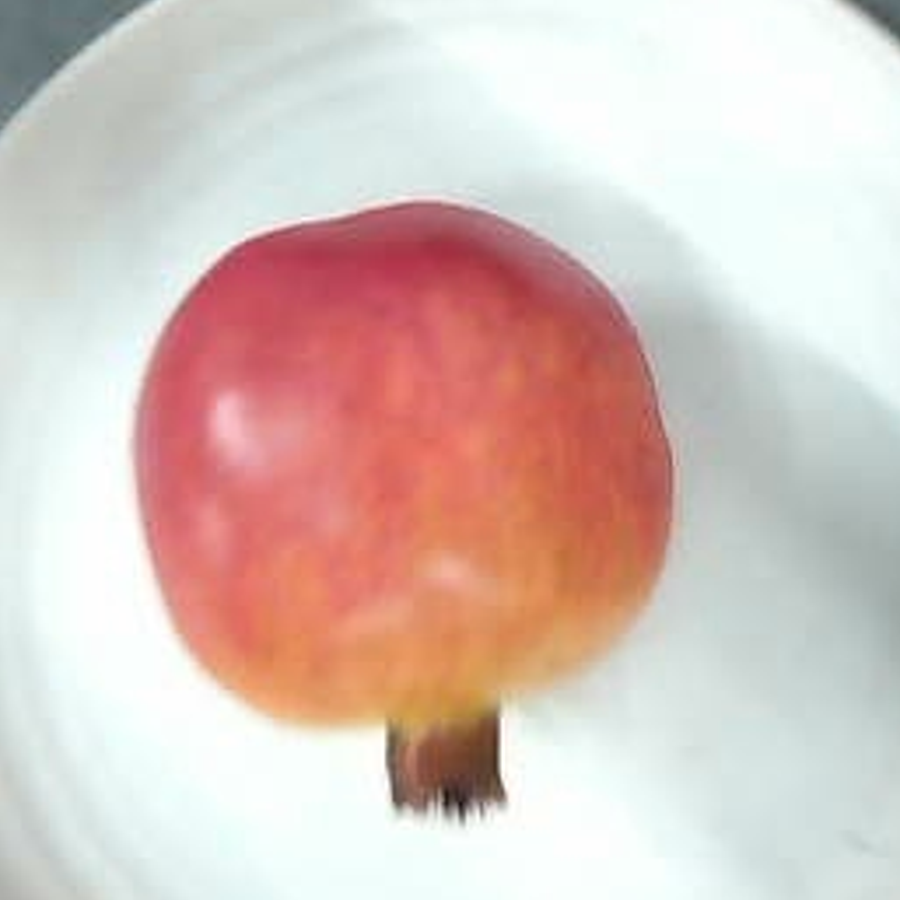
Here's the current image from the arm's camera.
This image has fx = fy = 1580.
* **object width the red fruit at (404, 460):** 2.9 inches.
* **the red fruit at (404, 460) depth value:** 7.6 inches.
